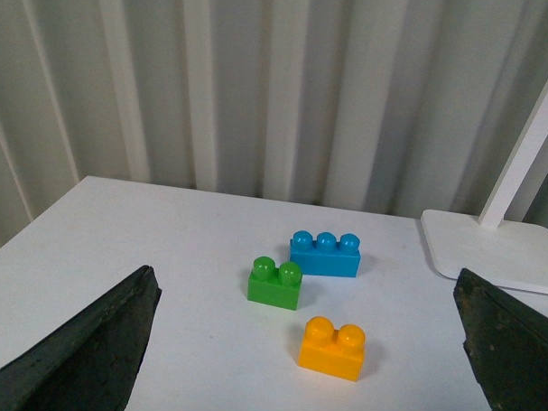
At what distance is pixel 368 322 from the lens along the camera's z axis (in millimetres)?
442

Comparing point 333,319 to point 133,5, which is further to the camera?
point 133,5

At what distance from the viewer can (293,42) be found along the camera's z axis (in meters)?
0.561

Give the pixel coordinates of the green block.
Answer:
[275, 283]

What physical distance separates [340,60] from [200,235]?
0.364 meters

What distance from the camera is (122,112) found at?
65.7cm

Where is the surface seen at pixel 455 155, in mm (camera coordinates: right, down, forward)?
(311, -85, 621)

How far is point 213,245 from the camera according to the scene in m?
0.553

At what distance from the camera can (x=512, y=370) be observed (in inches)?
3.06

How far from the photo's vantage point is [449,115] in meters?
0.597

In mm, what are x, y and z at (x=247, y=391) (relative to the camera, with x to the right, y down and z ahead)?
(-26, 187, 357)

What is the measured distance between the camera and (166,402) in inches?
13.44

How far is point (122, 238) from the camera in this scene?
553 mm

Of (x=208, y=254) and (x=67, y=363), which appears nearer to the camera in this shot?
(x=67, y=363)

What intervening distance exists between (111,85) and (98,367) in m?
0.691

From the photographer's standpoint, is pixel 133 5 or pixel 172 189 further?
pixel 172 189

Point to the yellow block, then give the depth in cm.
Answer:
(332, 349), 36.0 cm

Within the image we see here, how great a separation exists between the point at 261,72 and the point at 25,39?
41.7cm

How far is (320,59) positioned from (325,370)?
46.8 centimetres
